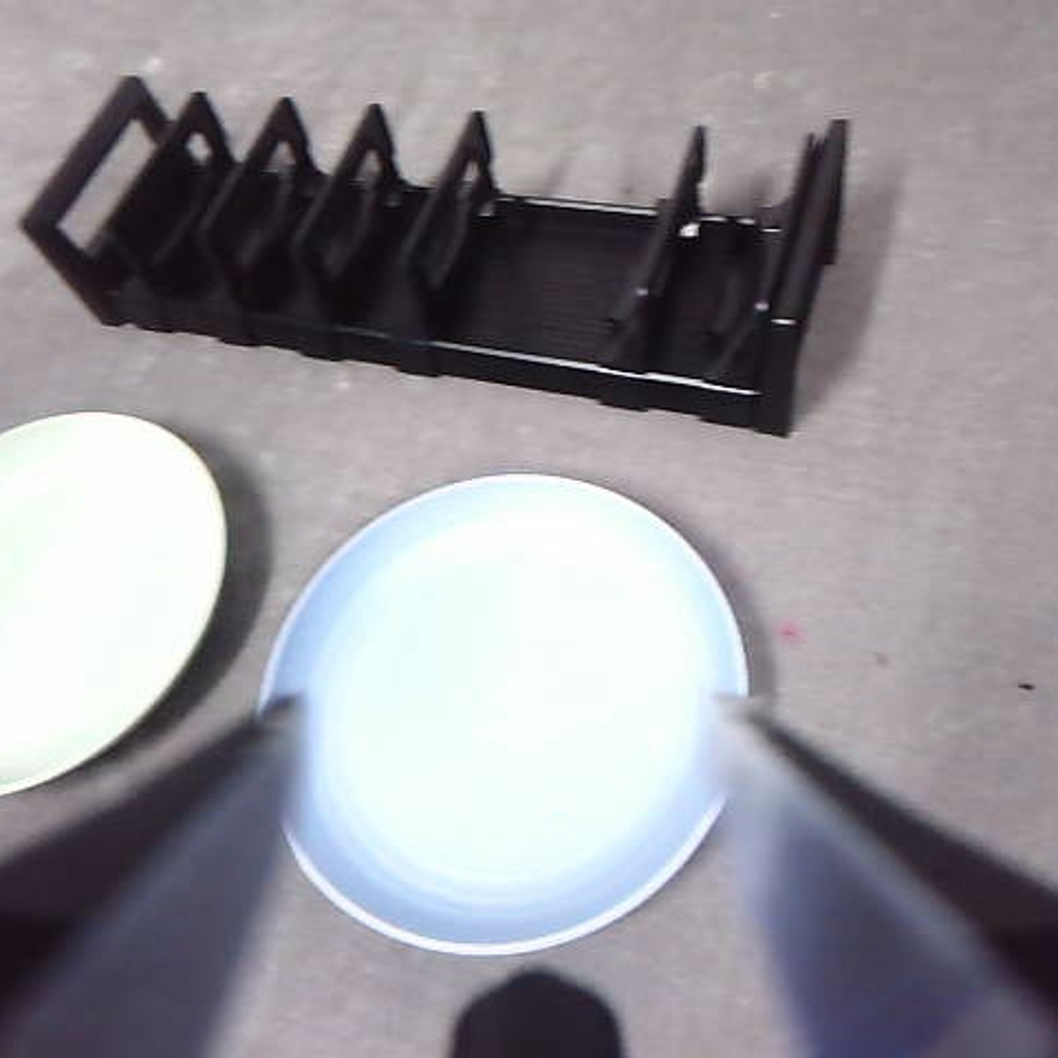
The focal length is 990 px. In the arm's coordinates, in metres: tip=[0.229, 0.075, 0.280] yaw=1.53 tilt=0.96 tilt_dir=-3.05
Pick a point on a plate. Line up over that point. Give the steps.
Plate: pixel (503, 666)
Where the gripper would land: (649, 1001)
Error right in the image ~ -0.053 m
Error up in the image ~ 0.130 m
Image right, in the arm's axes = (cos(yaw), sin(yaw)) = (cos(1.53), sin(1.53)) = (0.041, 0.999)
Image up, in the arm's axes = (-sin(yaw), cos(yaw)) = (-0.999, 0.041)
Move = error right * image right + error up * image up = -0.053 * (0.041, 0.999) + 0.130 * (-0.999, 0.041) = (-0.132, -0.048) m
Target = tip + move = (0.229, 0.075) + (-0.132, -0.048) = (0.097, 0.027) m
Length of the move = sqrt((-0.132)**2 + (-0.048)**2) = 0.140 m
Lined up already (within 0.02 m)? 0.140 >= 0.02, so no
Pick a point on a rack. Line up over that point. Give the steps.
Rack: pixel (430, 274)
Where the gripper would land: (649, 1001)
Error right in the image ~ -0.085 m
Error up in the image ~ 0.323 m
Image right, in the arm's axes = (cos(yaw), sin(yaw)) = (cos(1.53), sin(1.53)) = (0.041, 0.999)
Image up, in the arm's axes = (-sin(yaw), cos(yaw)) = (-0.999, 0.041)
Move = error right * image right + error up * image up = -0.085 * (0.041, 0.999) + 0.323 * (-0.999, 0.041) = (-0.326, -0.072) m
Target = tip + move = (0.229, 0.075) + (-0.326, -0.072) = (-0.097, 0.003) m
Length of the move = sqrt((-0.326)**2 + (-0.072)**2) = 0.334 m
Lined up already (within 0.02 m)? 0.334 >= 0.02, so no
